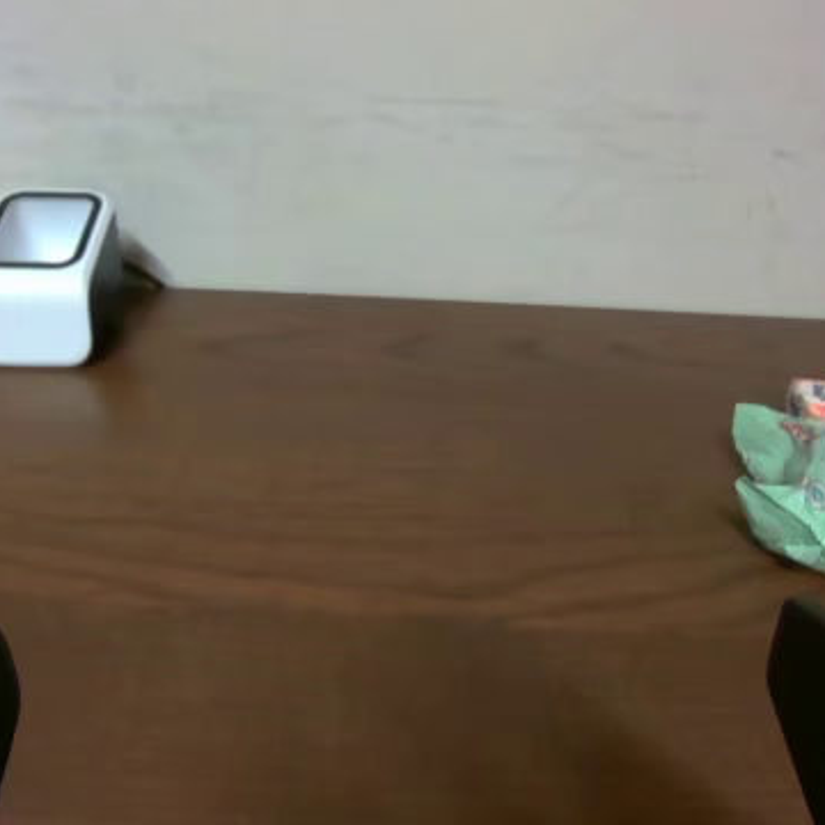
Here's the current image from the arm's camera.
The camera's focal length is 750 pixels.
Is the green packet at (805, 484) beyond where the jaws end up after a 470 mm advance along their pointing direction? Write 1 for yes and 0 for no.
Answer:
0
For the next grasp on the green packet at (805, 484), shift left or shift right?
Answer:
Going by the photo, right.
